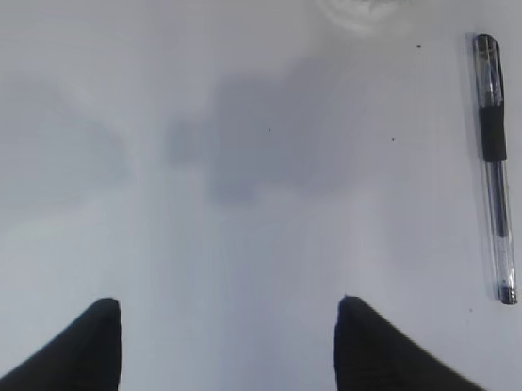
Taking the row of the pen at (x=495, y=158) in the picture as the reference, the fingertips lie below it.
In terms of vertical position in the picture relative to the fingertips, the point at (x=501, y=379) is further down.
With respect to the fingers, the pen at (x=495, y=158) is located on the right.
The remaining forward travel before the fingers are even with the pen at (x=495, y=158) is 15.1 centimeters.
